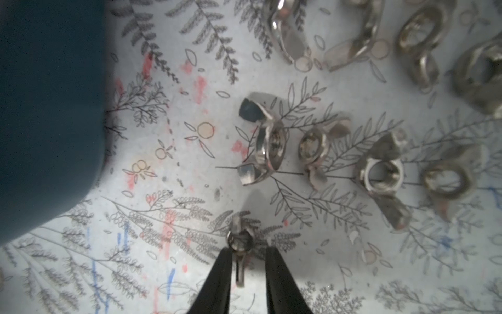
Q: Tell me the horizontal and vertical moves to align the end effector with the small wing nut at 240,242. Report lengths in centimetres.
A: left by 0.5 centimetres, then up by 0.6 centimetres
